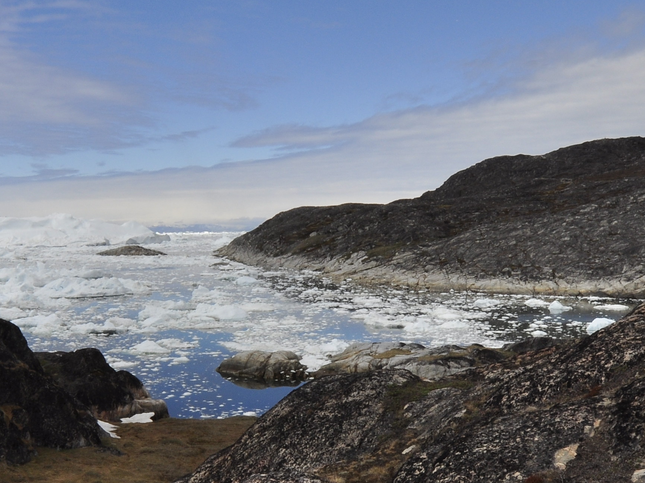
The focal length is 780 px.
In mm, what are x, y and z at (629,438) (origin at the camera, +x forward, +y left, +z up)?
(16814, -6262, -4160)

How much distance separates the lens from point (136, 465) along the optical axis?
55.4 m

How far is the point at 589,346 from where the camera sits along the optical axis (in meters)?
21.0

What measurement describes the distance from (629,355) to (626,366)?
0.39 m

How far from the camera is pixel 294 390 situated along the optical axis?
80.1 feet

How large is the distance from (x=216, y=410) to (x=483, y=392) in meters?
55.3

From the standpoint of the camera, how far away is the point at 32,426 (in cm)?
5702

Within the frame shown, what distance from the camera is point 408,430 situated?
2244 centimetres

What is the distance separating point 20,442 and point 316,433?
127 feet

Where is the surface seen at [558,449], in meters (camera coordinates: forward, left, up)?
(17.21, -4.98, -4.55)

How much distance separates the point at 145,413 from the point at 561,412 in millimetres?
58824

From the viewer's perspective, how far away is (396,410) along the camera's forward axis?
23680 millimetres

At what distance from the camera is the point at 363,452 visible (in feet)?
72.1

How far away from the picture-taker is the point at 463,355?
1198 inches

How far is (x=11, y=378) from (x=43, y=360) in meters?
15.3

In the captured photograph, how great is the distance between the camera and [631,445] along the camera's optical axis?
16615mm

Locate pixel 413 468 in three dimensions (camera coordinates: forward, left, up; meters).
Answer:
(18.40, -2.07, -5.40)
